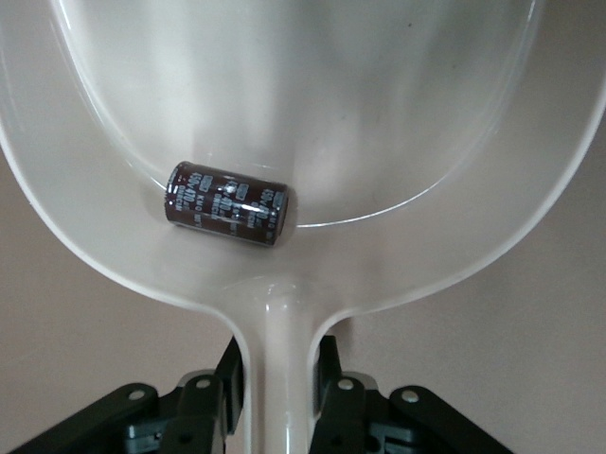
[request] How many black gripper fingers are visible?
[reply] Two gripper fingers
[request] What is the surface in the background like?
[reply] It is a plain, greyish-beige surface.
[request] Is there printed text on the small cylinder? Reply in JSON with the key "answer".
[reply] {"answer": "yes"}
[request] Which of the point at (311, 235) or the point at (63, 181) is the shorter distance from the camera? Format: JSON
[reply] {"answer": "point at (63, 181)"}
